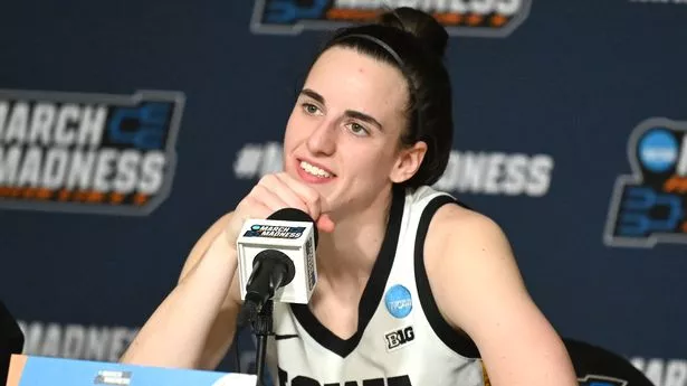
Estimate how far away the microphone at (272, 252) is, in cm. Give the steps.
Edges: (282, 208), (281, 302)
True span across the view ≈ 10.0 cm
Apparent span = sqrt((282 - 281)^2 + (302 - 208)^2) = 94 px
Focal length ≈ 4000 px
Distance = focal length * true span / apparent span = 4000 * 10.0 / 94 = 425.5 cm
